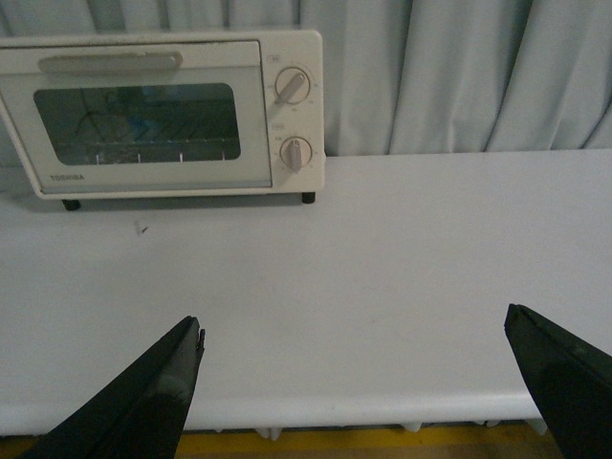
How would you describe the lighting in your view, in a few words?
Dim and slightly bluish
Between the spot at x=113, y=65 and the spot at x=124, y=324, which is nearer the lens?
spot at x=124, y=324
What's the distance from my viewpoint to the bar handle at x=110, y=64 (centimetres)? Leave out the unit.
44.0
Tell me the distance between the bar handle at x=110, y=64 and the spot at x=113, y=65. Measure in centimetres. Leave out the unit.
0.3
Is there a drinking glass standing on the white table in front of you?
No, there is no drinking glass on the table.
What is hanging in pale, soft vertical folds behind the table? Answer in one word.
Curtain
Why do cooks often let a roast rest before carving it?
Resting helps the meat keep its juices when it is cut.
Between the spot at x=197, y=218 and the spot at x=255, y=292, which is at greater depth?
spot at x=197, y=218
